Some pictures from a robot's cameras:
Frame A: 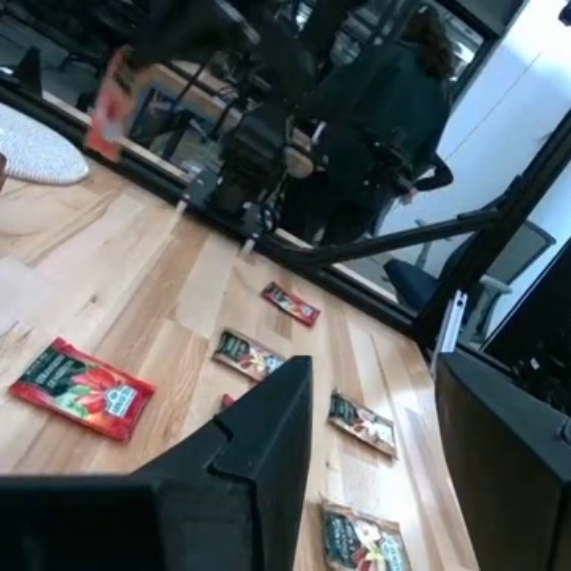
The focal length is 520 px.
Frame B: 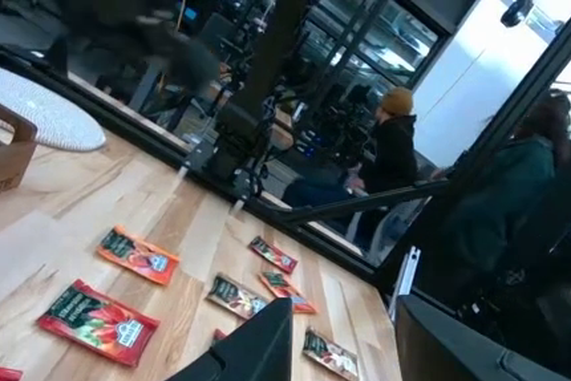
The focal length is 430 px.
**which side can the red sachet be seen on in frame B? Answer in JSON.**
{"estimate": "left"}

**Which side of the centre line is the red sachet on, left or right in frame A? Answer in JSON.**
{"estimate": "left"}

